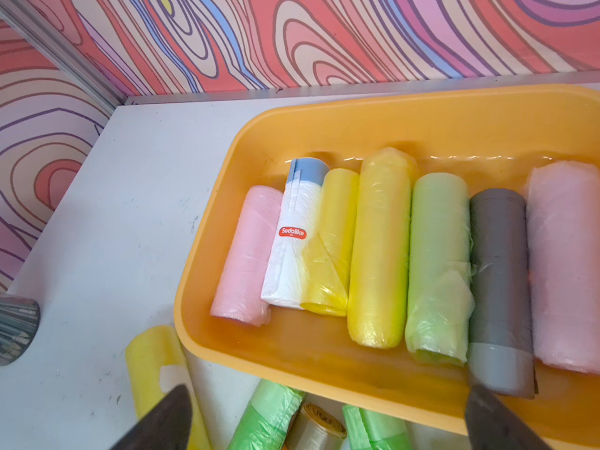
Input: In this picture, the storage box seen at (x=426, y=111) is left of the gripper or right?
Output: I'd say right.
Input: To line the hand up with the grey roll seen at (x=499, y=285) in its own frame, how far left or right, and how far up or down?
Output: To line the gripper up with the grey roll seen at (x=499, y=285) in its own frame, it should move 0.128 m right and 0.054 m down.
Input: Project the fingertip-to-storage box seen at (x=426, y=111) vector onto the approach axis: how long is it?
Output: Looks like 0.249 m.
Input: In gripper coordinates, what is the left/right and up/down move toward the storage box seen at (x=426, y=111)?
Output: The gripper should go 0.093 m right and 0.046 m up.
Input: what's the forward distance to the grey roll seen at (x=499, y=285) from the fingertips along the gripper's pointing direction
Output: Around 0.128 m forward.
